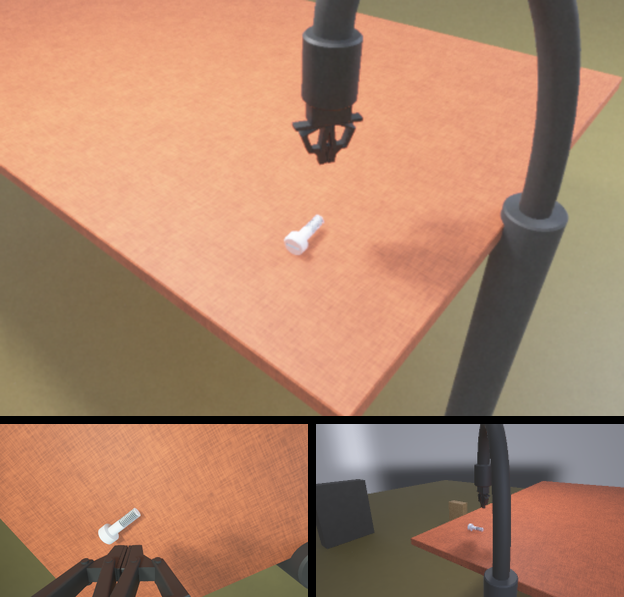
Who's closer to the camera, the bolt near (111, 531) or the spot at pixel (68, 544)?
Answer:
bolt near (111, 531)
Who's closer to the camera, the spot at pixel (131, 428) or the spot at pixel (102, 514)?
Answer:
spot at pixel (131, 428)
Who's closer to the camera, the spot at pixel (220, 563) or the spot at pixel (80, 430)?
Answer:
spot at pixel (80, 430)
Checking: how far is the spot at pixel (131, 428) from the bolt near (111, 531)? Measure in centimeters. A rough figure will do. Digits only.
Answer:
15
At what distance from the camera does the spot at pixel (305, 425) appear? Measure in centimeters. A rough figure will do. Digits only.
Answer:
18
